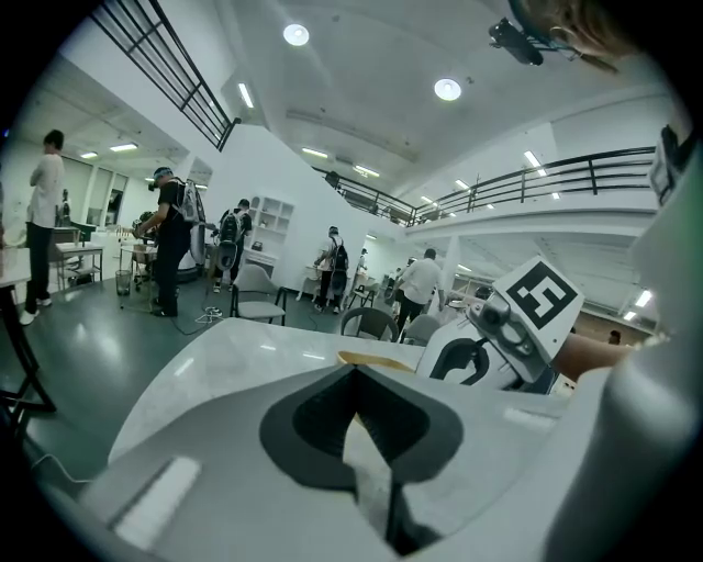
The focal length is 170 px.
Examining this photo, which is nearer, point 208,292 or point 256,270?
point 256,270

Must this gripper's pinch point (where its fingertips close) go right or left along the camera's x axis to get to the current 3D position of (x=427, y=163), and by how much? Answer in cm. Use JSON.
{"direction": "right", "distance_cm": 251.6}

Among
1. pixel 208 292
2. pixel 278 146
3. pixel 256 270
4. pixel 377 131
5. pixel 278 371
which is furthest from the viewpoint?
pixel 377 131

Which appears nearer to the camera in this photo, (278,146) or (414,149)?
(278,146)

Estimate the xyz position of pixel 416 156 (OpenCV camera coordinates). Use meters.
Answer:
(2.258, -4.475, 4.781)

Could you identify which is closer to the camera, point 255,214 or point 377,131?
point 255,214

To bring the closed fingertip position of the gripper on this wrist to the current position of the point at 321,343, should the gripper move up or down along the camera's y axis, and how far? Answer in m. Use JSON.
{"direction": "down", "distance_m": 0.186}

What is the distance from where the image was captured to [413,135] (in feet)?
12.754

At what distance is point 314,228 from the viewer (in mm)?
3319

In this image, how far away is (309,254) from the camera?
11.057 feet

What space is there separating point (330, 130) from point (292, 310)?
20.623 ft

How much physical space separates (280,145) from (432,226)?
3.953 m

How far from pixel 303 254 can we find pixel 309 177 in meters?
1.644

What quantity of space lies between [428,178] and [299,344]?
20.579 ft

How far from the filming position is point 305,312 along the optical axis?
2.733 metres

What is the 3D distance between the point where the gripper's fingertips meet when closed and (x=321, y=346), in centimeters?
54.4

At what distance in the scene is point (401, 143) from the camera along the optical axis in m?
4.394

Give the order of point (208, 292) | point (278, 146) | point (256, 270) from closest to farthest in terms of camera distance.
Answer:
point (256, 270)
point (208, 292)
point (278, 146)

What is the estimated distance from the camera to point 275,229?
304.4 centimetres

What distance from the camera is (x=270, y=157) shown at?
9.036 feet

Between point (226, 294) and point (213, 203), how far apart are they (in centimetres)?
203.5

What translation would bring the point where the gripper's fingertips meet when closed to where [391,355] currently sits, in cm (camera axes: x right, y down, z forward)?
(16.3, 26.5, 57.6)

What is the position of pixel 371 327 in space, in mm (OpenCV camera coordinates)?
(190, 444, 1606)

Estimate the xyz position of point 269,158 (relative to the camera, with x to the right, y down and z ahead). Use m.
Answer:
(-1.725, -2.597, 2.752)

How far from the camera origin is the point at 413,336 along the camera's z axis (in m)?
1.464

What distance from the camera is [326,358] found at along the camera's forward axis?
1.768 feet

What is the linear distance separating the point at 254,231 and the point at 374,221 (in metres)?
3.405
